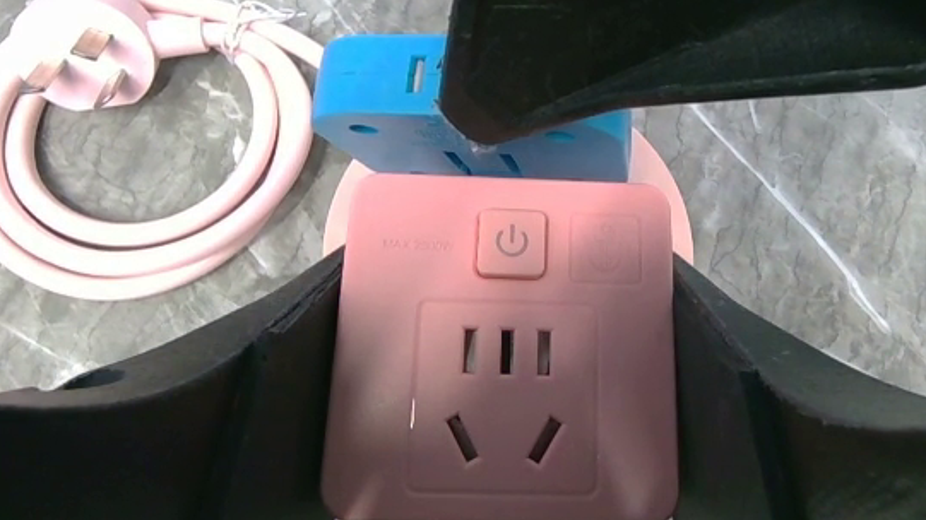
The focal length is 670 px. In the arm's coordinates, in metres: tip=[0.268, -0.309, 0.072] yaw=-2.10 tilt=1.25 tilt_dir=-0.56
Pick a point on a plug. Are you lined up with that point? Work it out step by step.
Plug: at (380, 101)
Spot straight below the gripper: (513, 261)
Error right in the picture ~ -0.027 m
Error up in the picture ~ 0.020 m
Picture right, in the arm's axes = (cos(yaw), sin(yaw)) = (cos(-2.10), sin(-2.10)) = (-0.505, -0.863)
Picture up, in the arm's axes = (-sin(yaw), cos(yaw)) = (0.863, -0.505)
Move = error right * picture right + error up * picture up = -0.027 * (-0.505, -0.863) + 0.020 * (0.863, -0.505) = (0.031, 0.013) m
Target = tip + move = (0.268, -0.309) + (0.031, 0.013) = (0.299, -0.296) m
Distance to move = sqrt(0.031**2 + 0.013**2) = 0.034 m
Lined up (within 0.02 m)? 0.034 >= 0.02, so no
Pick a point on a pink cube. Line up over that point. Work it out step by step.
Pink cube: at (500, 384)
Spot straight below the gripper: (513, 261)
Error right in the picture ~ -0.003 m
Error up in the picture ~ -0.028 m
Picture right, in the arm's axes = (cos(yaw), sin(yaw)) = (cos(-2.10), sin(-2.10)) = (-0.505, -0.863)
Picture up, in the arm's axes = (-sin(yaw), cos(yaw)) = (0.863, -0.505)
Move = error right * picture right + error up * picture up = -0.003 * (-0.505, -0.863) + (-0.028) * (0.863, -0.505) = (-0.023, 0.017) m
Target = tip + move = (0.268, -0.309) + (-0.023, 0.017) = (0.245, -0.292) m
Distance to move = sqrt((-0.023)**2 + 0.017**2) = 0.029 m
Lined up before moving (within 0.02 m)? 0.029 >= 0.02, so no
